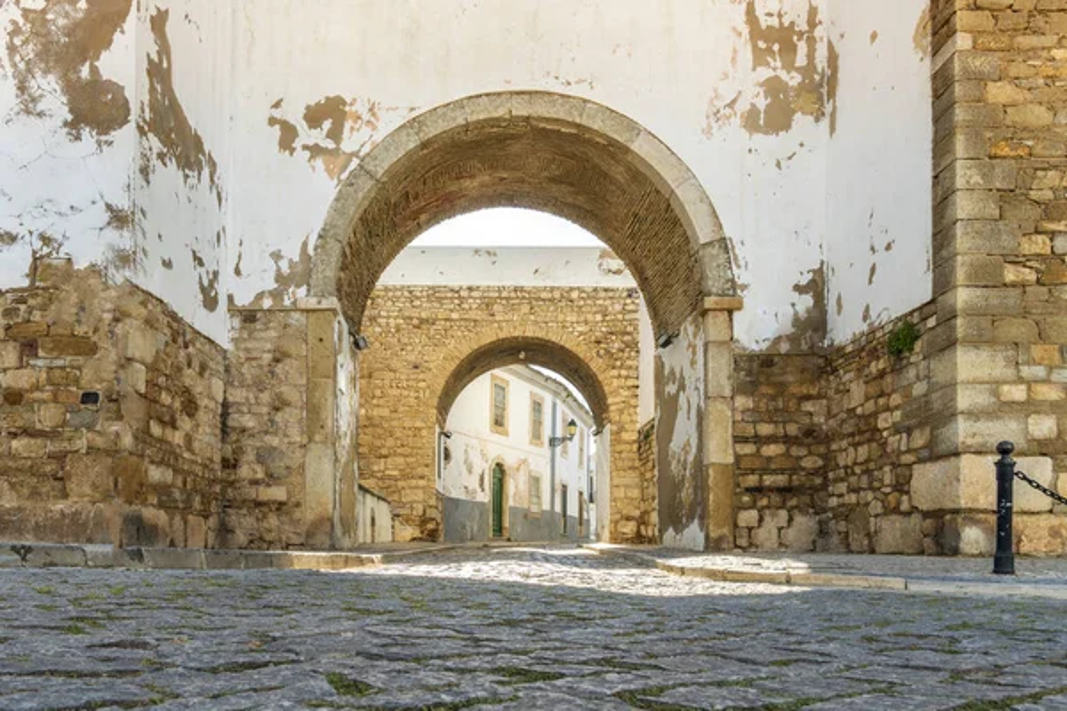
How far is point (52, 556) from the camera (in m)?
5.71
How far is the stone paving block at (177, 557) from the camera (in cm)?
625.4
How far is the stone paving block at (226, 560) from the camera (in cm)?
662.1
